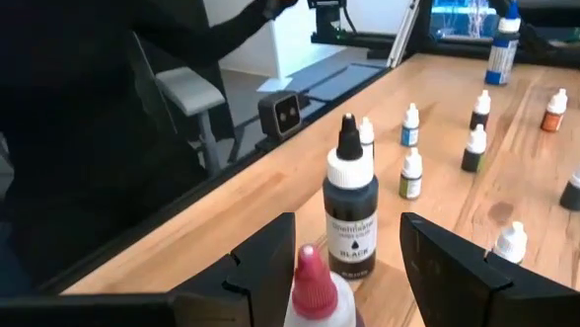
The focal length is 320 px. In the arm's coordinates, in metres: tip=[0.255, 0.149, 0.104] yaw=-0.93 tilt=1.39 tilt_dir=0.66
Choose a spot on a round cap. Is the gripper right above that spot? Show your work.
Round cap: pixel (412, 163)
Where the gripper would land: (353, 305)
Gap right in the image ~ 0.064 m
Gap up in the image ~ 0.161 m
Image right, in the arm's axes = (cos(yaw), sin(yaw)) = (cos(-0.93), sin(-0.93)) = (0.598, -0.802)
Image up, in the arm's axes = (-sin(yaw), cos(yaw)) = (0.802, 0.598)
Move = gap right * image right + gap up * image up = 0.064 * (0.598, -0.802) + 0.161 * (0.802, 0.598) = (0.167, 0.045) m
Goal = tip + move = (0.255, 0.149) + (0.167, 0.045) = (0.422, 0.194) m
Distance to move = sqrt(0.167**2 + 0.045**2) = 0.173 m
Lined up (within 0.02 m)? 0.173 >= 0.02, so no
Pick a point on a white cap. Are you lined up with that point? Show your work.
White cap: pixel (509, 248)
Where the gripper would land: (353, 305)
Gap right in the image ~ 0.103 m
Gap up in the image ~ 0.064 m
Image right, in the arm's axes = (cos(yaw), sin(yaw)) = (cos(-0.93), sin(-0.93)) = (0.598, -0.802)
Image up, in the arm's axes = (-sin(yaw), cos(yaw)) = (0.802, 0.598)
Move = gap right * image right + gap up * image up = 0.103 * (0.598, -0.802) + 0.064 * (0.802, 0.598) = (0.113, -0.044) m
Goal = tip + move = (0.255, 0.149) + (0.113, -0.044) = (0.368, 0.105) m
Distance to move = sqrt(0.113**2 + (-0.044)**2) = 0.121 m
Lined up (within 0.02 m)? 0.121 >= 0.02, so no
